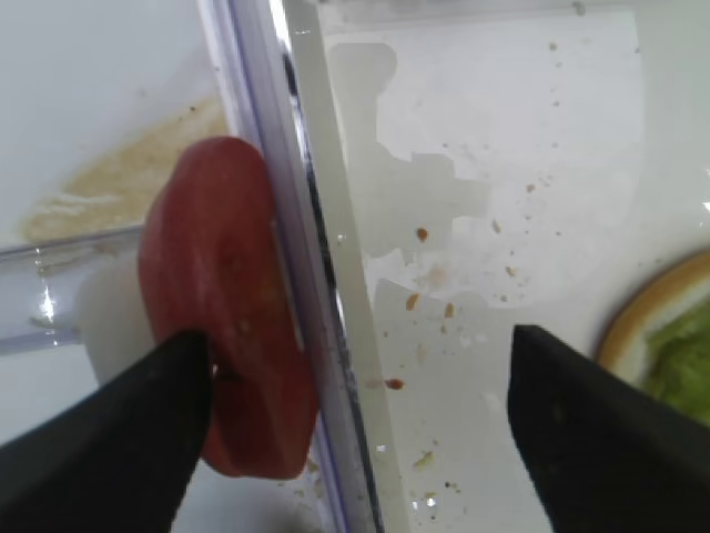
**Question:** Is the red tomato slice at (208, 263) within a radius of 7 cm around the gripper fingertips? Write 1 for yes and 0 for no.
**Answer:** 1

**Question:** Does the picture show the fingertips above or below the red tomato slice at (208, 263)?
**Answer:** below

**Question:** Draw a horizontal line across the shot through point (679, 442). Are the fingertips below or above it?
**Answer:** above

